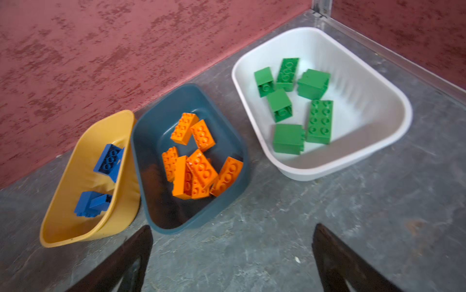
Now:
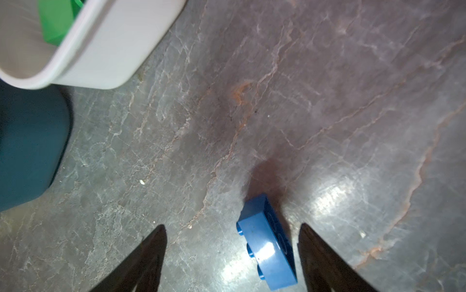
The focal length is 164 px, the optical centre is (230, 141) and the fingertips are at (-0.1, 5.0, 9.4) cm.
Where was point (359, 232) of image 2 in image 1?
out of view
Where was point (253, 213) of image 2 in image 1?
out of view
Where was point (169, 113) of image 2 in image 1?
[339, 214]
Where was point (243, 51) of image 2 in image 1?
[417, 198]
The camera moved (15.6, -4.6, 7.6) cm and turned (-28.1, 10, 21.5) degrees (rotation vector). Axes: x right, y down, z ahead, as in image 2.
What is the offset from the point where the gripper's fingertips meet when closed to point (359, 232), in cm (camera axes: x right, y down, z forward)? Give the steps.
In image 1: out of view, so can't triangulate
Depth ≈ 12.0 cm
Right of the camera ≈ 9.5 cm
Down from the camera ≈ 6.3 cm
From the fingertips = (right, down, depth) - fingertips = (9.5, 6.3, 12.0) - (-0.1, 5.0, 9.4) = (9.6, 1.3, 2.6) cm
If I closed now, would that point be between the fingertips? no
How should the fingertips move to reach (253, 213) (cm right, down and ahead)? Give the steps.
In image 1: out of view, so can't triangulate
Depth ≈ 11.1 cm
Right of the camera ≈ 1.6 cm
Down from the camera ≈ 4.5 cm
From the fingertips = (right, down, depth) - fingertips = (1.6, 4.5, 11.1) - (-0.1, 5.0, 9.4) = (1.7, -0.5, 1.7) cm
If I closed now, would that point be between the fingertips? no
